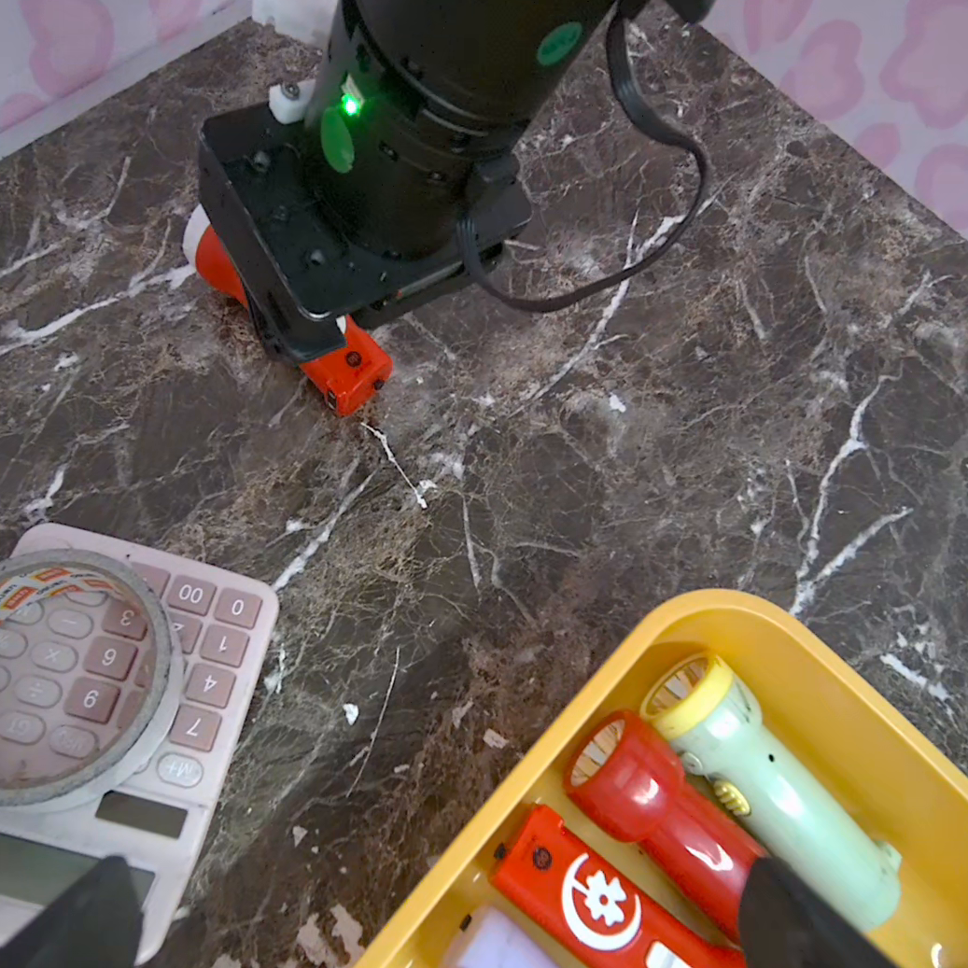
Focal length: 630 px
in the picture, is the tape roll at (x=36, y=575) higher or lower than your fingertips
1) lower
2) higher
2

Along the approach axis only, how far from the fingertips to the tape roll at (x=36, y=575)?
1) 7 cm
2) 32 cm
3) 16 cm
3

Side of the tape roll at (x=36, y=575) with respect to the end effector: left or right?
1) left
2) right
1

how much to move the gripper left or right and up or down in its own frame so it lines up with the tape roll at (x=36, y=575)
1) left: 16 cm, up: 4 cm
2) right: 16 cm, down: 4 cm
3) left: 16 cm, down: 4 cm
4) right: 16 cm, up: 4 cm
3

